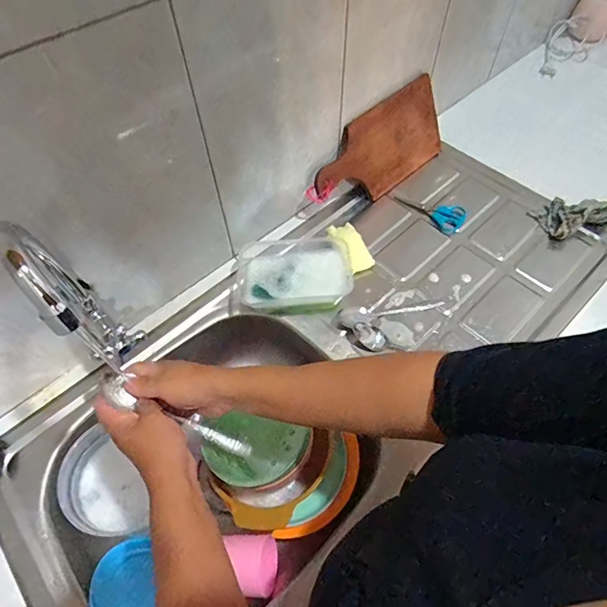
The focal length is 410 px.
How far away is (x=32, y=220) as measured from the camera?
43.2cm

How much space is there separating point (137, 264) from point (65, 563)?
372 mm

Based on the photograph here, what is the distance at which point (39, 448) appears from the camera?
0.555 metres

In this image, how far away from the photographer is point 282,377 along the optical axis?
394 mm

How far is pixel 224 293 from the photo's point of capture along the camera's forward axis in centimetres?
67.7

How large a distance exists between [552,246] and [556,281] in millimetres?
79

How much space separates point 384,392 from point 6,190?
0.407m

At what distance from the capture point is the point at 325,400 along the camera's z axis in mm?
382

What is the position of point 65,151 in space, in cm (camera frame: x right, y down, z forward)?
(-23.6, -15.1, 40.8)

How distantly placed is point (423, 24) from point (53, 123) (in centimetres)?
62.4

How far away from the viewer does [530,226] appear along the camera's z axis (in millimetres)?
723

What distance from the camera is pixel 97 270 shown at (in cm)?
53.3

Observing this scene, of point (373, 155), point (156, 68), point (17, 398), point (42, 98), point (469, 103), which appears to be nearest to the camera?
point (42, 98)

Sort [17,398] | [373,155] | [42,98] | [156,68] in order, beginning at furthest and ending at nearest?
1. [373,155]
2. [17,398]
3. [156,68]
4. [42,98]

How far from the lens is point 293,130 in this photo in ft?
2.027

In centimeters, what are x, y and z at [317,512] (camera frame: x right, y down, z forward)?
(2.0, 28.8, 56.9)

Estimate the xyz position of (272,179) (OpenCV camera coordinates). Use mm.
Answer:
(-49, -196, 649)

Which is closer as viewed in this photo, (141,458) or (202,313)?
(141,458)

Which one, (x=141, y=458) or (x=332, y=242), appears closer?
(x=141, y=458)

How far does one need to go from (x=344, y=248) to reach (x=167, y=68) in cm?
35.8

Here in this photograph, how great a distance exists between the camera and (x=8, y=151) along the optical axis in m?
0.377

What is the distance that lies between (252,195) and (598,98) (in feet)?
3.063

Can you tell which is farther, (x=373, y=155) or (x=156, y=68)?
(x=373, y=155)
